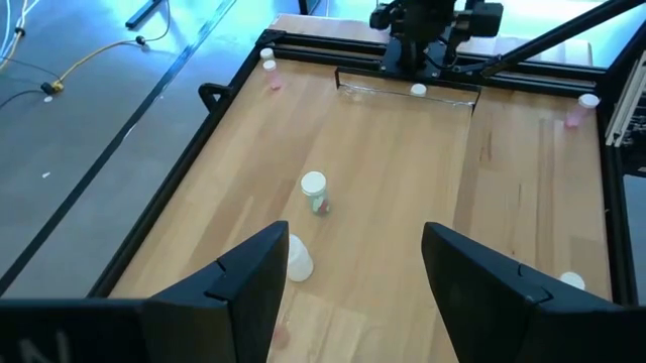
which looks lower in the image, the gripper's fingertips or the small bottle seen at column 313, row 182 The gripper's fingertips.
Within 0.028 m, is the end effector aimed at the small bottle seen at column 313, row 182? No.
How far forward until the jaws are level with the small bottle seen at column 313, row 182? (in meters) Approximately 0.229 m.
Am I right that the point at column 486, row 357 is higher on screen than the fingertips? No.
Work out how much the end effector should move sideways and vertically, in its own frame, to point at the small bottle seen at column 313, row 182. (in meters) Left by 0.025 m, then down by 0.060 m.
